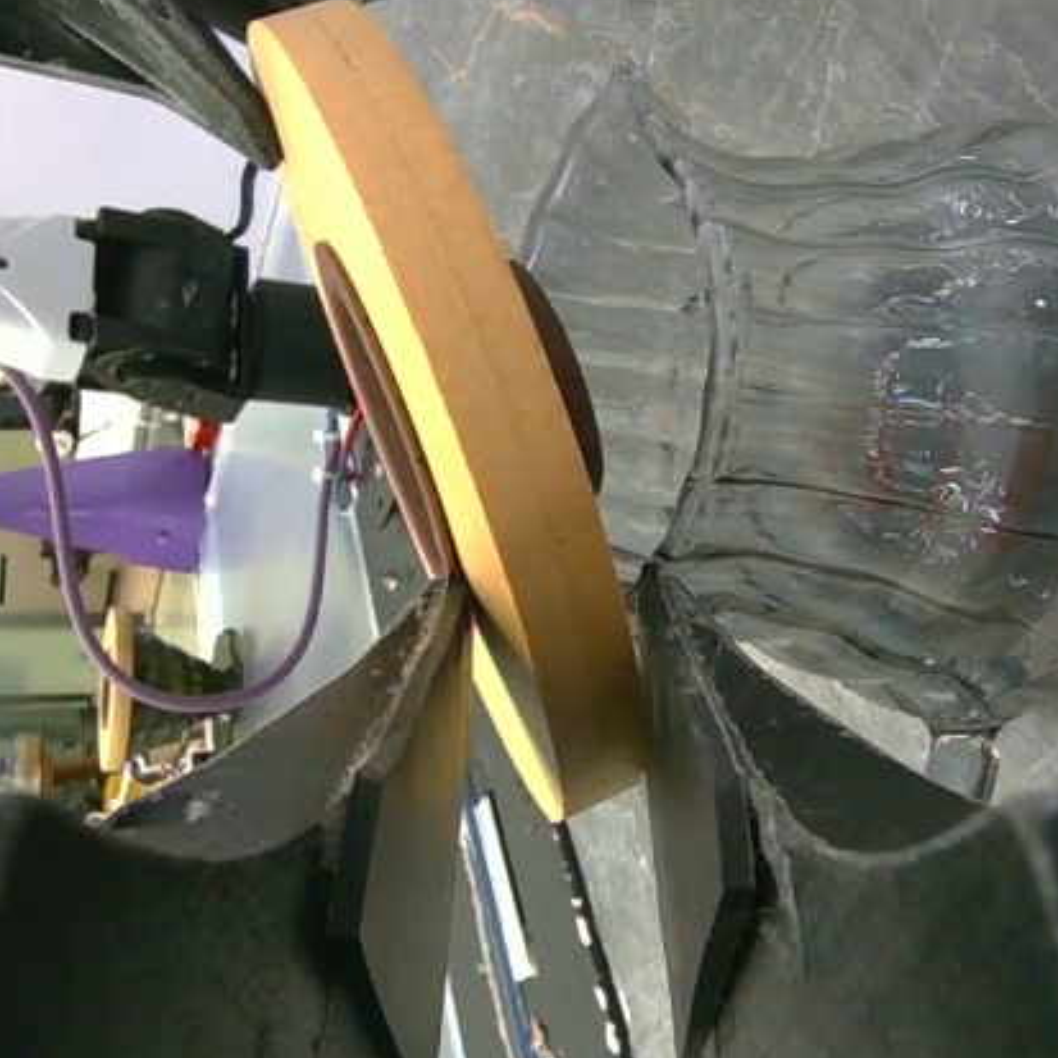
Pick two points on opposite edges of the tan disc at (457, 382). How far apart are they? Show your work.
Real size ≈ 10.0 cm
Endpoints: (310, 6), (618, 791)
Size in pixels = √((618 - 310)² + (791 - 6)²) = 843 px
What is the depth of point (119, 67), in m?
0.182
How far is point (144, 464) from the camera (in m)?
1.067
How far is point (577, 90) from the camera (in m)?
0.400
